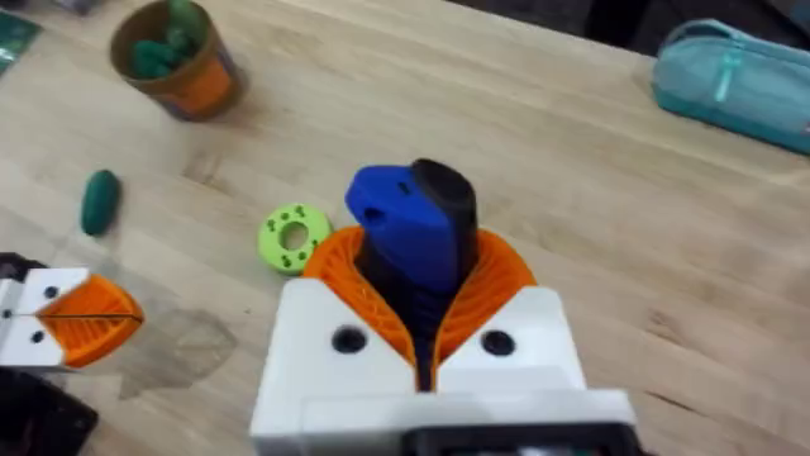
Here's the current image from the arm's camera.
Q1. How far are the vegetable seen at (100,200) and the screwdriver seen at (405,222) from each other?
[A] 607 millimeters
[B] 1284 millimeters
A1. [A]

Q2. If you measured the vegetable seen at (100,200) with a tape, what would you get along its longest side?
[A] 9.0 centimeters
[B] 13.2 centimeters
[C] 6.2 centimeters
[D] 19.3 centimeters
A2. [A]

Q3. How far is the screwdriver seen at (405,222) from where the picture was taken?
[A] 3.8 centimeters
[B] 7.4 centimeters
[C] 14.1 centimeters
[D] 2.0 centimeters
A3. [C]

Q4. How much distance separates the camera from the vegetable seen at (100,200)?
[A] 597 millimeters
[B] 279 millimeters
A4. [A]

